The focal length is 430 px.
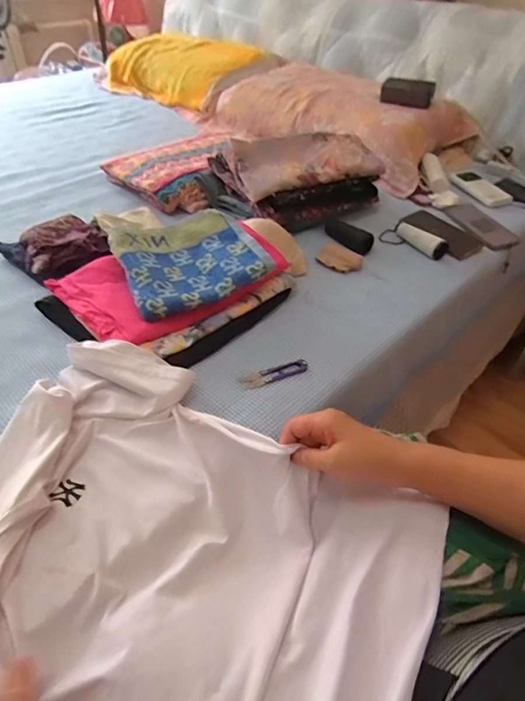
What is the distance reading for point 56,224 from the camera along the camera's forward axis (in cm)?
76.0

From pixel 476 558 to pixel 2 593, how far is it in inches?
16.64

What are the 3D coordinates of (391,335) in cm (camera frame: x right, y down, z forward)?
(20.8, -2.5, 69.9)

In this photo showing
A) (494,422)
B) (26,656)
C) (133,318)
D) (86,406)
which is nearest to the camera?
(26,656)

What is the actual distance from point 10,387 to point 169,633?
1.175 feet

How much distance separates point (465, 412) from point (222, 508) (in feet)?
3.161

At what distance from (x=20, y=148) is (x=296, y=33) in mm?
969

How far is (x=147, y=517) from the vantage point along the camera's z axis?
44.8 cm

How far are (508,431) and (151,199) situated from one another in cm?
107.9

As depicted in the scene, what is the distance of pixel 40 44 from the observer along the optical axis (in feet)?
7.363

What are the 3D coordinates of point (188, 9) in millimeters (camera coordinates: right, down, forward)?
(-303, -1400, 1779)

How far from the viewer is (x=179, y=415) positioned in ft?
1.716

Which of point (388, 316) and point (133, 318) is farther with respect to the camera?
point (388, 316)

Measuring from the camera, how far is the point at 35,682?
1.160 feet

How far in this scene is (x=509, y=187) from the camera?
1.029m

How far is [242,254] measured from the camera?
67.5cm

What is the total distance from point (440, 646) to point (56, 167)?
3.861 ft

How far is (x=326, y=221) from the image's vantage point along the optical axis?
908mm

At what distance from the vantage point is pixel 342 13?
1.316m

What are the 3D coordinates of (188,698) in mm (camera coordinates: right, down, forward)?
(-58, 272, 340)

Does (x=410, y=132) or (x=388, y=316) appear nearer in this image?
(x=388, y=316)

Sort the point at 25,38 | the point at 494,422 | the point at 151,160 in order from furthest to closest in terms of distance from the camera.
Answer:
the point at 25,38 → the point at 494,422 → the point at 151,160
